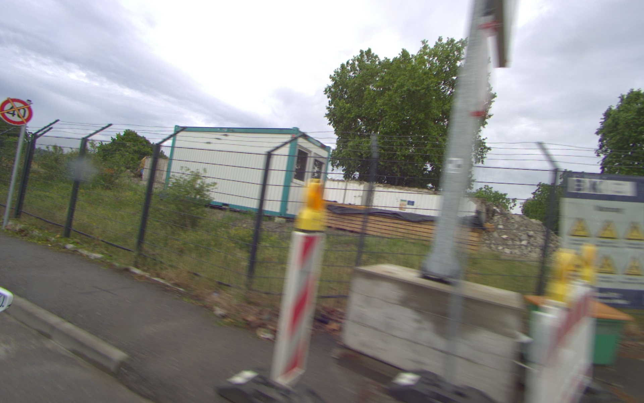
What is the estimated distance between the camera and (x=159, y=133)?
6226 millimetres

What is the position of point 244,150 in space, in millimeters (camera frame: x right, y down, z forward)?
(-2774, -2026, 11646)

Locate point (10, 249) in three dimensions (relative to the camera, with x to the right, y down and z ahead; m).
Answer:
(-5.62, 0.68, 5.95)

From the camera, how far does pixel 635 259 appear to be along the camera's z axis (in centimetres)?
442

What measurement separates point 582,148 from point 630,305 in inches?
86.0

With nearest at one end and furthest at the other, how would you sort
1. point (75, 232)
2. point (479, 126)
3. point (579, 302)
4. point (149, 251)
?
point (479, 126) < point (579, 302) < point (149, 251) < point (75, 232)

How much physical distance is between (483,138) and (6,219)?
10.9 metres

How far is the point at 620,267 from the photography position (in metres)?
4.42

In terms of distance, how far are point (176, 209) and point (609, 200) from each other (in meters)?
7.87

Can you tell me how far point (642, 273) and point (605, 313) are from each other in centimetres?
151

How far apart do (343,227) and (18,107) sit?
8.58 m

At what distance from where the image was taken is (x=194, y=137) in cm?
1295

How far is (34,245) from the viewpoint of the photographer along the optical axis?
6610 mm

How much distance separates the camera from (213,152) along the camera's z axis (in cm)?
1236

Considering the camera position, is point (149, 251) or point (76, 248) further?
point (76, 248)

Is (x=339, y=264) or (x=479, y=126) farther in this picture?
(x=339, y=264)

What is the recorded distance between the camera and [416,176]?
42.1 metres

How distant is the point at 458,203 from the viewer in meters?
3.37

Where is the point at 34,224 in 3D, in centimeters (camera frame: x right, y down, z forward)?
(-666, 31, 762)

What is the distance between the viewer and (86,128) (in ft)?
24.8

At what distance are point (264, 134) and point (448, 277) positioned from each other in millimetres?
9083

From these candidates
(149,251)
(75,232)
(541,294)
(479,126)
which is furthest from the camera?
(75,232)

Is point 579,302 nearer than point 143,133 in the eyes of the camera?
Yes
